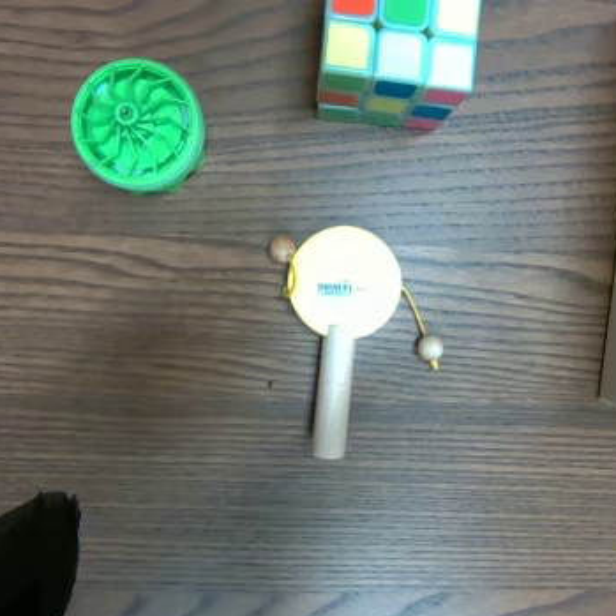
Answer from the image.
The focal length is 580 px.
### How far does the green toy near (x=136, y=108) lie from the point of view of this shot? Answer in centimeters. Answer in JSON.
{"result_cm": 22.5}

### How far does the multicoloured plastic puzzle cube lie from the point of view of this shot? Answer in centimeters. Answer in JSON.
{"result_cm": 20.4}

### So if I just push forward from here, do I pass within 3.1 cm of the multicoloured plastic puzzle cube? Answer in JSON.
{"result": false}

